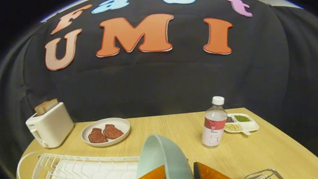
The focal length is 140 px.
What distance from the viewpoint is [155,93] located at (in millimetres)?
605

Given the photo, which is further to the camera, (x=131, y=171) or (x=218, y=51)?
(x=218, y=51)

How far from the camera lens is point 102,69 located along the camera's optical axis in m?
0.572

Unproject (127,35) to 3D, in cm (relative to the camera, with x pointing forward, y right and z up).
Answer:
(53.7, -14.1, 27.0)

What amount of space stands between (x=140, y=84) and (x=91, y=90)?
240 millimetres

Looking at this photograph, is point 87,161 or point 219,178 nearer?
point 219,178

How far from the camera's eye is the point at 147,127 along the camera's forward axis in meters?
0.479

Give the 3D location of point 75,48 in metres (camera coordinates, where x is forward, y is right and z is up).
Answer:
(0.539, -0.399, 0.250)

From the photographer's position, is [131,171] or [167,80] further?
[167,80]

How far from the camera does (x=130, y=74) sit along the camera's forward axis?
581 mm

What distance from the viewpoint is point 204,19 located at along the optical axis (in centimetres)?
52.1

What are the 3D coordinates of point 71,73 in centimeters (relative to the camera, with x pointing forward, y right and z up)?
(56.7, -43.1, 12.0)

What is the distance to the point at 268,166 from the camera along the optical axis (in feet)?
0.688

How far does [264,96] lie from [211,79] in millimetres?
372

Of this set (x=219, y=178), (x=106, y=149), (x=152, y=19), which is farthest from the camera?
(x=152, y=19)

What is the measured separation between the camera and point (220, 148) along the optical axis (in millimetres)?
322

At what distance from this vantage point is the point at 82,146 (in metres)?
0.374

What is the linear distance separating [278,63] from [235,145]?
0.646 m

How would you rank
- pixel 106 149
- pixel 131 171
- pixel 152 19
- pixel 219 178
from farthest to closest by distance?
pixel 152 19
pixel 106 149
pixel 131 171
pixel 219 178

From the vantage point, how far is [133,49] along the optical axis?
55.3cm

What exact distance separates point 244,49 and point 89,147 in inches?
31.97

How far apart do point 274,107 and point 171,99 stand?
666 millimetres

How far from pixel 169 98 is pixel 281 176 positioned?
546mm
